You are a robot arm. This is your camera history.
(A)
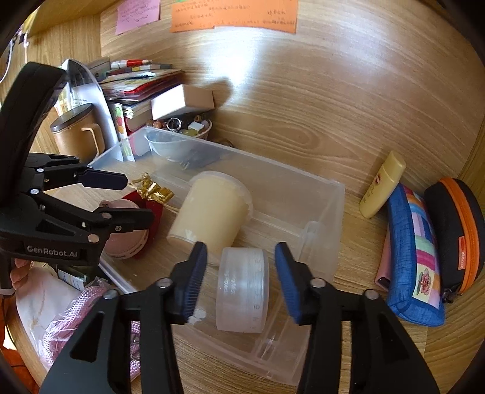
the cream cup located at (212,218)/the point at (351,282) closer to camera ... cream cup located at (212,218)
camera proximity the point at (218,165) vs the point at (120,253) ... point at (120,253)
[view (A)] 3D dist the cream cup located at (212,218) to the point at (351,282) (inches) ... 7
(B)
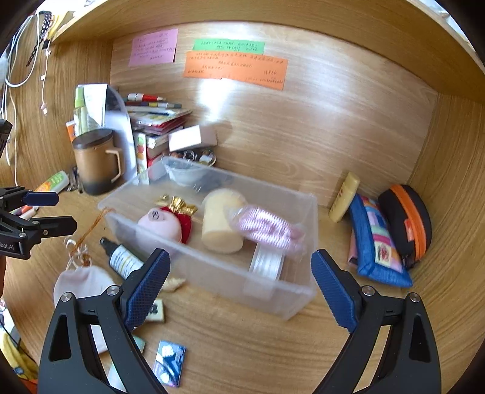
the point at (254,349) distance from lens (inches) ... 6
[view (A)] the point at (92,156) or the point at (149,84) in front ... point at (149,84)
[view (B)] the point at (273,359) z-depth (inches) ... 6
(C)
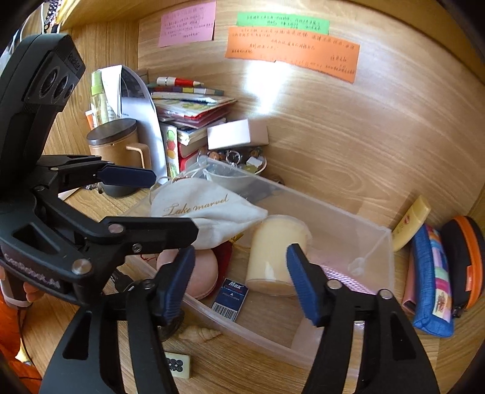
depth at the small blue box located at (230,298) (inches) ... 7
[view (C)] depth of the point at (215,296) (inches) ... 7
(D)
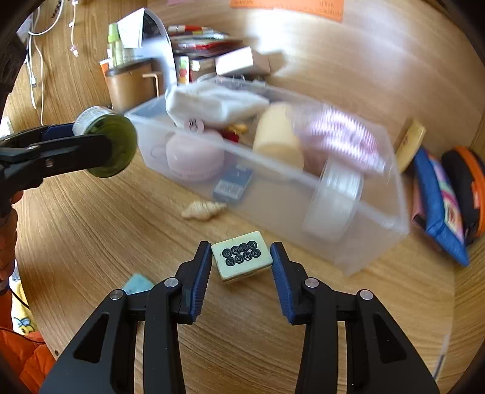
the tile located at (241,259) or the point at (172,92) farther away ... point at (172,92)
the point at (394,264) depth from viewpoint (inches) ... 6
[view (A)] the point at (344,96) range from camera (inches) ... 8
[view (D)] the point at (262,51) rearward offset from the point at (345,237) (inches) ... 6
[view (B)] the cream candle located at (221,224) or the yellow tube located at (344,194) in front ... cream candle
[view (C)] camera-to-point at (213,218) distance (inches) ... 7
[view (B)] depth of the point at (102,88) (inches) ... 8
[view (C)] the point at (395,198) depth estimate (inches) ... 9
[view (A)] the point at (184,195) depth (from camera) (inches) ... 9
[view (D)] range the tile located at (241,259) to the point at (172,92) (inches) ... 6
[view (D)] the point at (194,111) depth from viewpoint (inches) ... 6
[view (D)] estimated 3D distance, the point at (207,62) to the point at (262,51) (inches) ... 4
